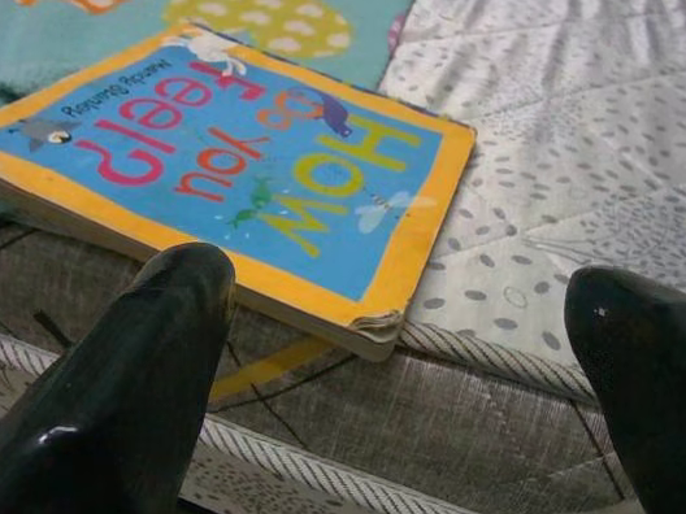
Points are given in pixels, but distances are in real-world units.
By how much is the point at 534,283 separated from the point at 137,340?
0.19 metres

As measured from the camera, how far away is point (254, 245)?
20.1cm

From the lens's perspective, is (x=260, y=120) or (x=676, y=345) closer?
(x=676, y=345)

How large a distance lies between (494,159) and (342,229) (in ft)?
0.38

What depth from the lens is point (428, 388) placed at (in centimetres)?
19.7

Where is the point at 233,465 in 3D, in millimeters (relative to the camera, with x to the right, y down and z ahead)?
(-50, 96, 247)

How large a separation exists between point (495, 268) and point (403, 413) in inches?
2.91

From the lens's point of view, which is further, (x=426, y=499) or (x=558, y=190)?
(x=558, y=190)

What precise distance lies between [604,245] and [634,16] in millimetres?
331

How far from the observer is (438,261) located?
0.23m

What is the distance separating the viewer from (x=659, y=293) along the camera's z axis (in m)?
0.08

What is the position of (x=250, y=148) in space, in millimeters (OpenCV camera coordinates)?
(-43, -50, 245)

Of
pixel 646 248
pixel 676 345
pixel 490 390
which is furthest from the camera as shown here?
pixel 646 248

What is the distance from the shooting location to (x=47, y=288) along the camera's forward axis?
22.8 cm

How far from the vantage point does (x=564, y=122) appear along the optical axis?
316 millimetres

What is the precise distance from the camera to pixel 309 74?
306mm

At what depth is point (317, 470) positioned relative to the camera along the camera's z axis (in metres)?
0.23

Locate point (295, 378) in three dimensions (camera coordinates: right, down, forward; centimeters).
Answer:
(-1.8, 4.7, 20.5)

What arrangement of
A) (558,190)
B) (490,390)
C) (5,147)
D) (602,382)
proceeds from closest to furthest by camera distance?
(602,382)
(490,390)
(5,147)
(558,190)

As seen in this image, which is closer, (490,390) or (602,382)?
(602,382)

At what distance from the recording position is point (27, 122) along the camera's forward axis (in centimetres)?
22.7

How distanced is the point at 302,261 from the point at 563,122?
0.682 feet

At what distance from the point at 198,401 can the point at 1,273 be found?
7.60 inches
